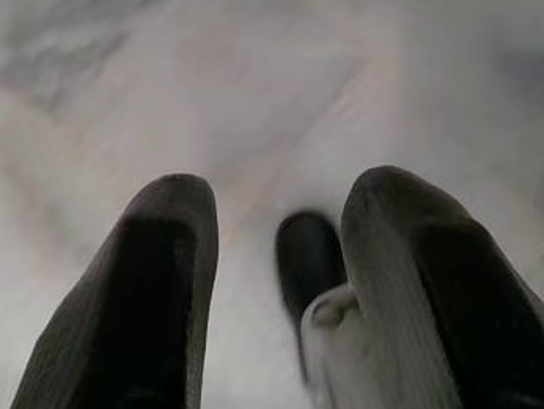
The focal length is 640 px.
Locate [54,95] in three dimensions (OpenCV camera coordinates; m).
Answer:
(-0.223, -0.111, 0.630)

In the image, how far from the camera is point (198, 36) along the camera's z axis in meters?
0.63

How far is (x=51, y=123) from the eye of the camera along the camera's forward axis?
634 millimetres

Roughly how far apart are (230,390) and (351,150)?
0.923 ft

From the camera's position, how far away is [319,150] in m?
0.65

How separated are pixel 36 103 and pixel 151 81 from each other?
0.12 m

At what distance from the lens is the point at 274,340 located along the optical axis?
0.68 meters

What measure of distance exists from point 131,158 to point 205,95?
0.10 meters

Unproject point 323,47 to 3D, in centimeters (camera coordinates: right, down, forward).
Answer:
(5.1, -15.8, 63.8)

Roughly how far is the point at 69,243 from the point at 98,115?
0.445ft

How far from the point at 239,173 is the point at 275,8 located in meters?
0.17

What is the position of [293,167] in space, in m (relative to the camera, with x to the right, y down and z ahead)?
(0.021, -0.038, 0.654)

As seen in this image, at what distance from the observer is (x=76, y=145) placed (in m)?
0.64

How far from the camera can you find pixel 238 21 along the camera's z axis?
629mm

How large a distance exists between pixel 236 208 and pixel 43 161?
0.672ft

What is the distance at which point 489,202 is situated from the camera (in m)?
0.67

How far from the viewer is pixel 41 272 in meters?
0.66

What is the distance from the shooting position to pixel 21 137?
2.081 ft
